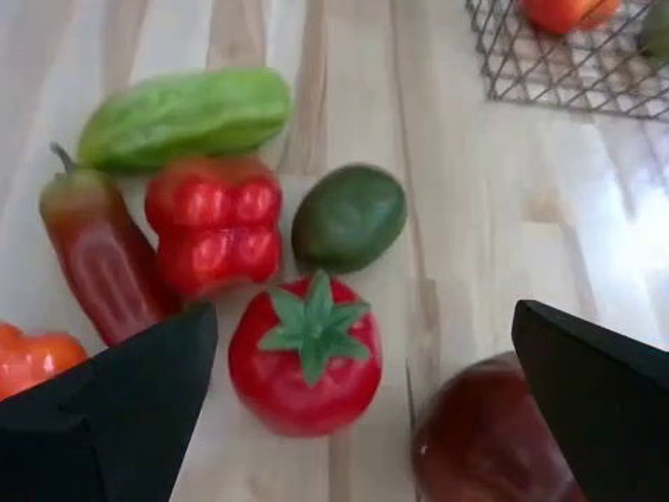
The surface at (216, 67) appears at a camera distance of 31 cm.
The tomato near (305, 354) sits 17 cm from the camera.
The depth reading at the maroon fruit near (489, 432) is 18 cm.
